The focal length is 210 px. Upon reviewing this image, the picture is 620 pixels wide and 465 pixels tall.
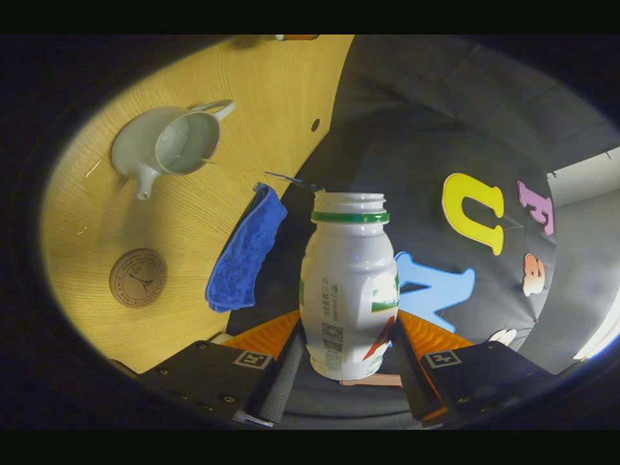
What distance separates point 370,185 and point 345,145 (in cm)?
16.9

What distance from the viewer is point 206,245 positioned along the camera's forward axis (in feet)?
0.861

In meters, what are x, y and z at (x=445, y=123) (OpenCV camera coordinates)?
(0.435, -0.444, 0.531)

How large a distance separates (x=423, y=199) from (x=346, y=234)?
56.8 centimetres

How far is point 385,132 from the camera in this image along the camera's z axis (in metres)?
0.592

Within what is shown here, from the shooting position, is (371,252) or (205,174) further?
(205,174)

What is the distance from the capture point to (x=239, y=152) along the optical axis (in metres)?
0.255

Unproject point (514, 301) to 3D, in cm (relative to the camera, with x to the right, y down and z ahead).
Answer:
(64.4, 23.5, 40.3)

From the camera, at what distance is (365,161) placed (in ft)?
1.978

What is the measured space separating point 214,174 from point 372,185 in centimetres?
47.8

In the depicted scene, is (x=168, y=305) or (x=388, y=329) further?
(x=168, y=305)

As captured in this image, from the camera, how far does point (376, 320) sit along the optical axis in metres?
0.095

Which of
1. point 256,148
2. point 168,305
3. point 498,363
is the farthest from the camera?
point 256,148

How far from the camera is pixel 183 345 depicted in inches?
9.22

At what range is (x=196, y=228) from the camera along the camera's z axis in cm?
23.1

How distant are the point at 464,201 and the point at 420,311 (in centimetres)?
39.7

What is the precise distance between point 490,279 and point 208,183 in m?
0.698

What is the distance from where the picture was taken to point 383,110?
587 millimetres

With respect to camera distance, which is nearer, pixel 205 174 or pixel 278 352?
pixel 278 352

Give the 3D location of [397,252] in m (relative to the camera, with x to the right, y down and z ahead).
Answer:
(0.228, 0.055, 0.520)

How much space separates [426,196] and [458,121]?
1.221 ft

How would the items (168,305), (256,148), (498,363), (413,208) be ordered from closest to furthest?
(498,363) → (168,305) → (256,148) → (413,208)

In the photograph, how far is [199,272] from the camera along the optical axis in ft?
0.858
